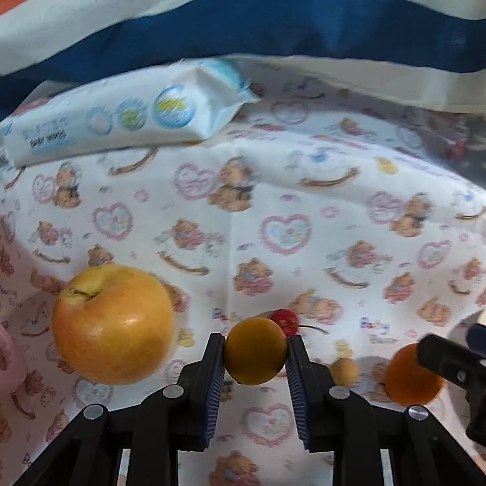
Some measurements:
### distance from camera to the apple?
Estimated at 13 cm.

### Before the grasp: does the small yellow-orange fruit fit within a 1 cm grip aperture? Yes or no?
no

